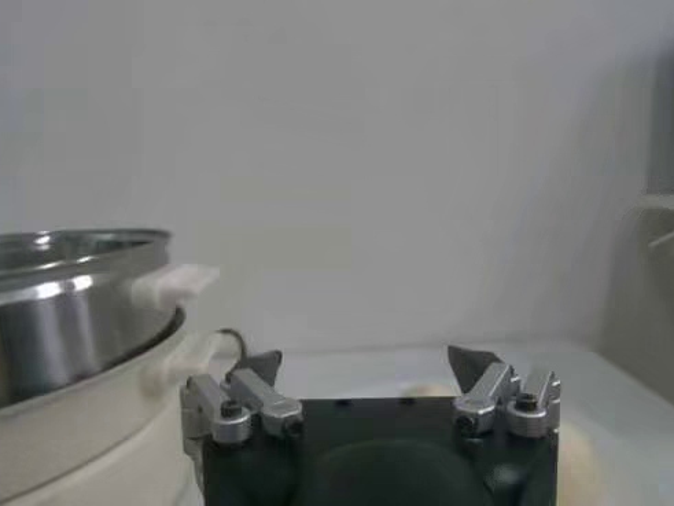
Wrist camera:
1. Along the viewing direction, how far away is pixel (245,304)? I need it in m. Roughly is fine. Number only.
0.71
2. Which of pixel (164,184) and pixel (412,454) is at the front, depth-wise?
pixel (412,454)
3. checking depth order, pixel (527,314) or pixel (173,140) nearer the camera?
pixel (173,140)
4. i need the depth for pixel (154,32)
I need it in m. Roughly is fine. Number only.
0.63
5. What's the depth to pixel (339,256)? I need it in m. Roughly is fine. Number only.
0.71
